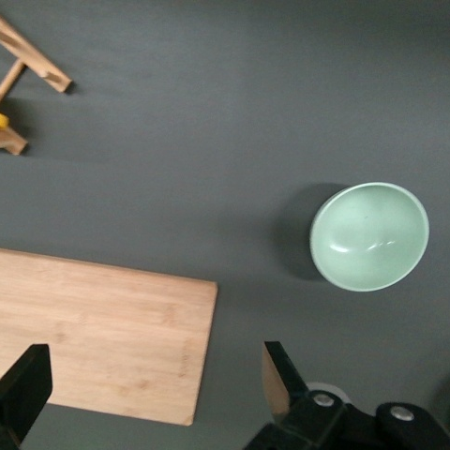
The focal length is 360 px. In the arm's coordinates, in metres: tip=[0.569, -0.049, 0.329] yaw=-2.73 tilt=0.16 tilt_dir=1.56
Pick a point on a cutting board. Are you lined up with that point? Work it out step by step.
Cutting board: at (93, 333)
Where the gripper would land: (189, 218)
Offset right in the picture ≈ -0.140 m
Offset up in the picture ≈ -0.166 m
Picture right, in the arm's axes = (cos(yaw), sin(yaw)) = (cos(-2.73), sin(-2.73)) = (-0.916, -0.400)
Picture up, in the arm's axes = (-sin(yaw), cos(yaw)) = (0.400, -0.916)
Move = offset right × picture right + offset up × picture up = -0.140 × (-0.916, -0.400) + (-0.166) × (0.400, -0.916) = (0.062, 0.208) m
New position = tip + move = (0.569, -0.049) + (0.062, 0.208) = (0.631, 0.159) m
Length of the move = √(0.062² + 0.208²) = 0.217 m
Lined up (within 0.02 m)? 0.217 ≥ 0.02, so no
